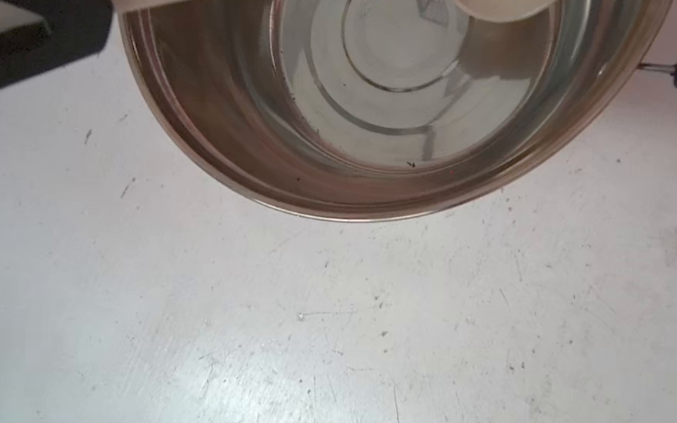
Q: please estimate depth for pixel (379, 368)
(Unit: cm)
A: 33.0 centimetres
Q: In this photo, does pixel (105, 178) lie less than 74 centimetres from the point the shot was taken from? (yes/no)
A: yes
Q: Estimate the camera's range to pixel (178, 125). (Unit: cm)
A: 24.5 centimetres
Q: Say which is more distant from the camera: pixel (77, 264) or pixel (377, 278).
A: pixel (77, 264)
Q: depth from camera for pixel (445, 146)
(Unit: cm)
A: 32.8 centimetres
